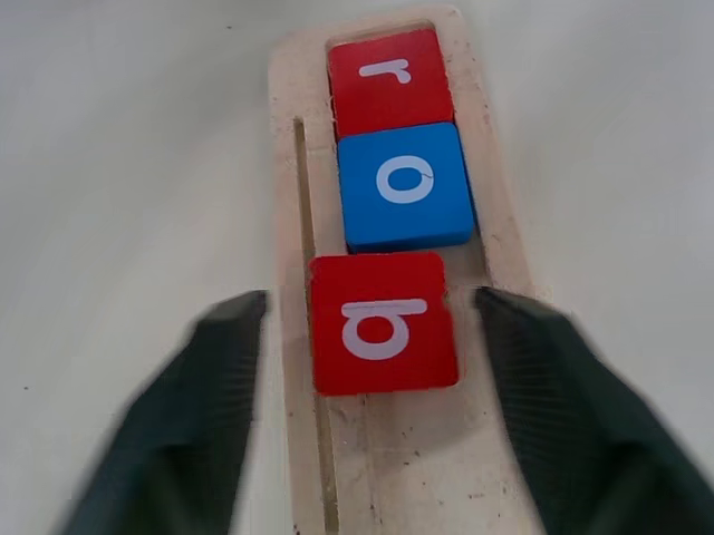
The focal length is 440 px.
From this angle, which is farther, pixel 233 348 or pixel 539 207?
pixel 539 207

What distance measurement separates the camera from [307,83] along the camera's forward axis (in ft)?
0.423

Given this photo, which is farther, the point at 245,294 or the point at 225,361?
the point at 245,294

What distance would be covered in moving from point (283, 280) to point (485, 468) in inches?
2.49

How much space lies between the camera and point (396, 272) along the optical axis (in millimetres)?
95

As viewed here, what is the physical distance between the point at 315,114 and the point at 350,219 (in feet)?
0.126

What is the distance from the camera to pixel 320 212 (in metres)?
0.115

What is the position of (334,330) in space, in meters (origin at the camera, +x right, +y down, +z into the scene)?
(-0.004, 0.013, 0.093)

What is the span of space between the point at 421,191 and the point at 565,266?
1.62 inches

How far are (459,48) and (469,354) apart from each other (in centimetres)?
8.6

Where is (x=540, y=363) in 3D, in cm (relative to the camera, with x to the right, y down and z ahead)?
(3.1, 1.6, 7.2)

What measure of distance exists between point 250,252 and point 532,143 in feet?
0.278

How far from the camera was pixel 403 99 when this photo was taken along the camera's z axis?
0.116 metres

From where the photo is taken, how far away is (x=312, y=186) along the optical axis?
0.387ft

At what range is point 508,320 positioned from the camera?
8.4 cm

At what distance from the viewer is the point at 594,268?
0.108 meters

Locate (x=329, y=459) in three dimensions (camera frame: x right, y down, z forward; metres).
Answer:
(-0.005, 0.042, 0.096)

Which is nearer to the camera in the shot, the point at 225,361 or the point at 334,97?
the point at 225,361

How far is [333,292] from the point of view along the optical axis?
95mm

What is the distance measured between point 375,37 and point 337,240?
0.069 metres

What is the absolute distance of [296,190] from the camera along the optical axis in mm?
118
